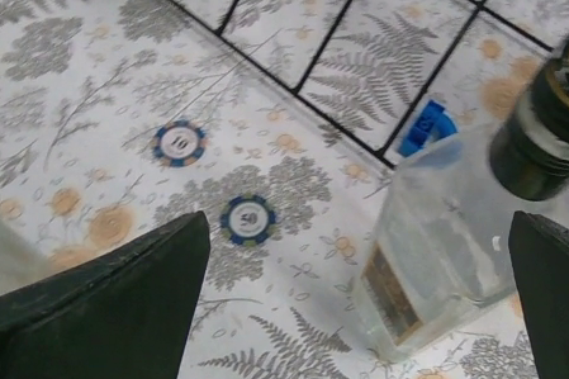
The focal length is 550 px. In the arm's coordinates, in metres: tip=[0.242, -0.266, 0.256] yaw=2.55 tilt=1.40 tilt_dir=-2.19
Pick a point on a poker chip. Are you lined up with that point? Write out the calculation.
Poker chip: at (249, 216)
Going straight down, the gripper lands at: (314, 369)
Error right in the picture: about -0.052 m
Error up in the picture: about 0.105 m
Picture right, in the arm's axes = (cos(yaw), sin(yaw)) = (cos(2.55), sin(2.55)) = (-0.830, 0.558)
Picture up, in the arm's axes = (-sin(yaw), cos(yaw)) = (-0.558, -0.830)
Move = error right * picture right + error up * picture up = -0.052 * (-0.830, 0.558) + 0.105 * (-0.558, -0.830) = (-0.015, -0.116) m
Target = tip + move = (0.242, -0.266) + (-0.015, -0.116) = (0.227, -0.382) m
Length of the move = sqrt((-0.015)^2 + (-0.116)^2) = 0.117 m
Lined up (within 0.02 m)? 0.117 >= 0.02, so no
